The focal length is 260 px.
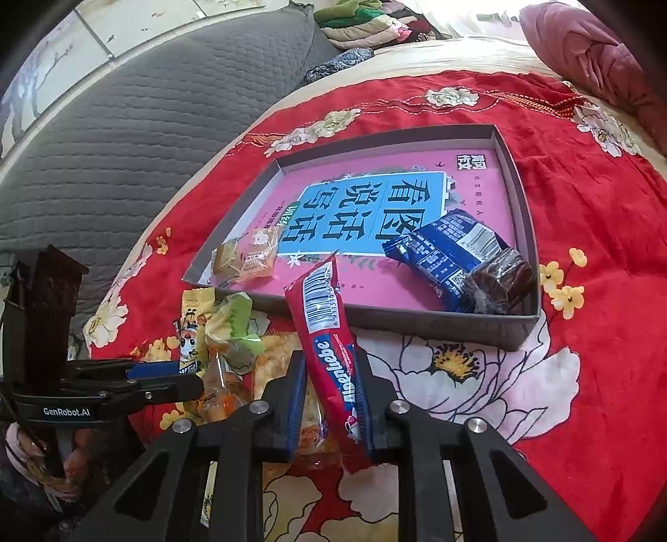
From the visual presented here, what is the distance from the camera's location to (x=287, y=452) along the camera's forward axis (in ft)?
0.210

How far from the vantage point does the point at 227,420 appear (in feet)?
0.230

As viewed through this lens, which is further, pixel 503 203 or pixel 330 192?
pixel 330 192

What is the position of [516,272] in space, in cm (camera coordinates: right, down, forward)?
(8.6, -0.9, 9.6)

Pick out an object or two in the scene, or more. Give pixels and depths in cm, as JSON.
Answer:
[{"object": "grey tray", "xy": [434, 323], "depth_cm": 12.1}, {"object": "red snack packet", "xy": [329, 355], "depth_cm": 10.9}]

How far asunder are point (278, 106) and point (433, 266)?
0.921m

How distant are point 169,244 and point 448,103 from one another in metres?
0.538

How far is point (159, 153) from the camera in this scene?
0.569m

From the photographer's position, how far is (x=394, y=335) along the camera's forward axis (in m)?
0.146

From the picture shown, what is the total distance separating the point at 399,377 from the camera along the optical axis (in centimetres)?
13.5

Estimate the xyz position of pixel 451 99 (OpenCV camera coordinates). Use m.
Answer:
(0.194, -0.310, 0.290)

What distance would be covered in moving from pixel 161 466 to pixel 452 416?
0.127 metres

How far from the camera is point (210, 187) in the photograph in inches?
18.59

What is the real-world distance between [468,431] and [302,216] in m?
0.247

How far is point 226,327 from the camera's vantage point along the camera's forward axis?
0.162 m

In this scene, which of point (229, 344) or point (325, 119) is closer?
point (229, 344)

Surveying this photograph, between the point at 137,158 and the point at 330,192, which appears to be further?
the point at 137,158

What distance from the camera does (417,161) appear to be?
24.0 cm
